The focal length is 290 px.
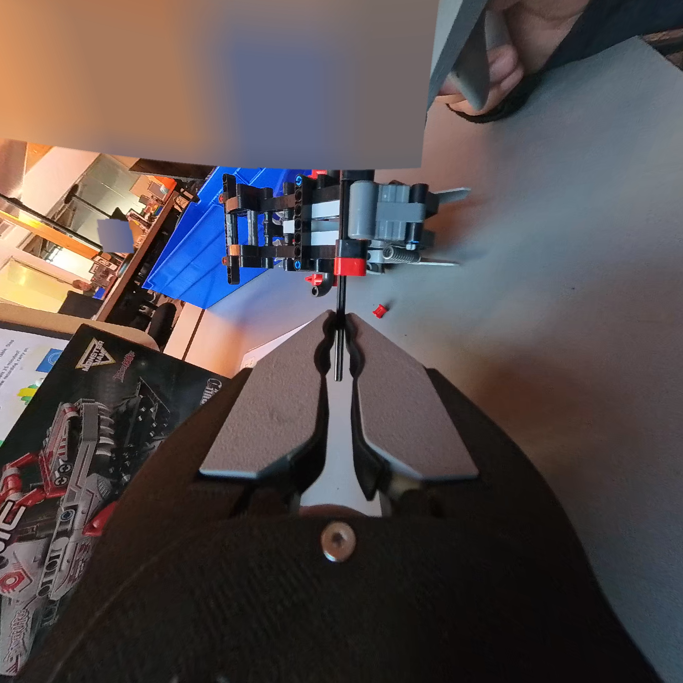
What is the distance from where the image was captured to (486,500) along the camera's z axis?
60 millimetres

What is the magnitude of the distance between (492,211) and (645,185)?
66 millimetres

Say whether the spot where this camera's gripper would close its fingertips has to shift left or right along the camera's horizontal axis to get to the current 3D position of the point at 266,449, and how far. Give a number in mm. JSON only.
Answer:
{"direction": "left", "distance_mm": 18}

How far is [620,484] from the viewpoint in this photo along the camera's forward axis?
0.304ft

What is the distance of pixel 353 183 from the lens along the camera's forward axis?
11.8 cm

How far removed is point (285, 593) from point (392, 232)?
4.41 inches

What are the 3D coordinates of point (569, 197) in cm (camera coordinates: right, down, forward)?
(11.6, -7.3, 14.7)

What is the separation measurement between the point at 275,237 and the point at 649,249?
201mm

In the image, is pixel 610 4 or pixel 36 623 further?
pixel 36 623

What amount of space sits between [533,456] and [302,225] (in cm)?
14.4

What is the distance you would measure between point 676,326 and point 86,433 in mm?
342

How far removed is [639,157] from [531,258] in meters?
0.06

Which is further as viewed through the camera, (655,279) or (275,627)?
(655,279)

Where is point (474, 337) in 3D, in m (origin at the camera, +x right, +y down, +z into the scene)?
(0.069, -0.002, 0.149)

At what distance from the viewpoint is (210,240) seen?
0.35 meters

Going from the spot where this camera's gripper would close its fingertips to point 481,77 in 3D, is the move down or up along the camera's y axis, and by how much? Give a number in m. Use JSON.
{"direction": "up", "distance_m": 0.111}

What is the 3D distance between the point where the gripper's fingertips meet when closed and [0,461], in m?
0.24

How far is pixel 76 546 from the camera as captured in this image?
19.7cm

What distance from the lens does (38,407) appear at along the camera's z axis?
0.21 m

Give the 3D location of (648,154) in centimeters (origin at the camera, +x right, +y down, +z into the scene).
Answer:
(13.9, -8.4, 13.0)

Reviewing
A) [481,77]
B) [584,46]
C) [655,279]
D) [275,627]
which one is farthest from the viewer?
[584,46]

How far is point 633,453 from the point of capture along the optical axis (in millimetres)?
94

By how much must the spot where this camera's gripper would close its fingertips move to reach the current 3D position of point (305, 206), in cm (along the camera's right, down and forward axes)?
(-1.9, -5.6, -0.2)

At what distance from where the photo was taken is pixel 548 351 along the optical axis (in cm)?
12.3

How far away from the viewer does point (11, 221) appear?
444.5cm

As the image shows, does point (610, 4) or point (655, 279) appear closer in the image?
point (655, 279)

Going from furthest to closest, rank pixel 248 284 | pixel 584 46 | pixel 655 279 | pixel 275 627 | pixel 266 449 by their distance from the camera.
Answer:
pixel 248 284 > pixel 584 46 > pixel 655 279 > pixel 266 449 > pixel 275 627
